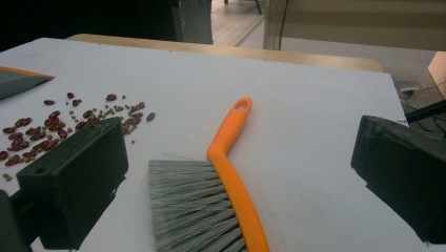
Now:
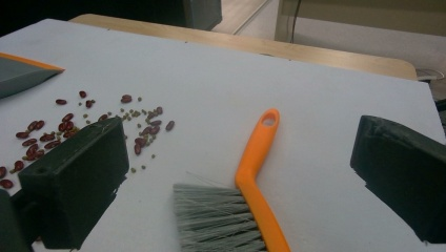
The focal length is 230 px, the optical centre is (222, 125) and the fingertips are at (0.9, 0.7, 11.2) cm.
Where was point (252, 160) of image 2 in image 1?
[225, 138]
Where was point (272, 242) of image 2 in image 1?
[239, 203]
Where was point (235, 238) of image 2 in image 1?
[205, 199]
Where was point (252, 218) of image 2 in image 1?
[221, 183]
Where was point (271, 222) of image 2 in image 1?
[240, 187]
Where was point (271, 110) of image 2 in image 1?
[245, 98]
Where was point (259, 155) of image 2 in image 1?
[231, 134]
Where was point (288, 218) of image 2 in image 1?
[257, 187]
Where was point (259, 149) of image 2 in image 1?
[231, 129]
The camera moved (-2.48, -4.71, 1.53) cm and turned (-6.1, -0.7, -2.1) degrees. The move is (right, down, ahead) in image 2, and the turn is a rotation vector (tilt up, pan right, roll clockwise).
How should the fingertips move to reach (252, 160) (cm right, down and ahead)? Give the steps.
Match in image 1: (225, 138)
Lens distortion: small
Corrected for the turn = (225, 138) rotated by (6.1, 0.7, 2.1) degrees = (228, 114)
Disparity in y = 114 - 160 = -46 px
Pixels from centre = 114 - 125 = -11 px
Depth = (focal length × move down - pixels from centre × move ahead) / disparity = (230 × (-4.71) - (-11) × 1.53) / (-46) = (-1083.3 - (-16.83)) / (-46) = -1066.47 / (-46) = 23.2 cm
Right of the camera = (x - centre x) × depth / focal length = (252 - 222) × 23.2 / 230 = 3.0 cm
Down from the camera = (y - centre y) × depth / focal length = (160 - 125) × 23.2 / 230 = 3.5 cm
Offset = (right, down, depth) - fingertips = (3.0, 3.5, 23.2) - (0.9, 0.7, 11.2) = (2.1, 2.8, 12.0) cm
If I closed now, would that point be between the fingertips? no
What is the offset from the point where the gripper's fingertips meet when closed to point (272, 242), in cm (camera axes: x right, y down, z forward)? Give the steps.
Match in image 1: (239, 203)
Lens distortion: small
Corrected for the turn = (239, 203) rotated by (6.1, 0.7, 2.1) degrees = (239, 177)
Disparity in y = 177 - 242 = -65 px
Pixels from centre = 177 - 125 = 52 px
Depth = (focal length × move down - pixels from centre × move ahead) / disparity = (230 × (-4.71) - 52 × 1.53) / (-65) = (-1083.3 - 79.56) / (-65) = -1162.86 / (-65) = 17.9 cm
Right of the camera = (x - centre x) × depth / focal length = (272 - 222) × 17.9 / 230 = 3.9 cm
Down from the camera = (y - centre y) × depth / focal length = (242 - 125) × 17.9 / 230 = 9.1 cm
Offset = (right, down, depth) - fingertips = (3.9, 9.1, 17.9) - (0.9, 0.7, 11.2) = (3.0, 8.4, 6.7) cm
If I closed now, would that point be between the fingertips? no
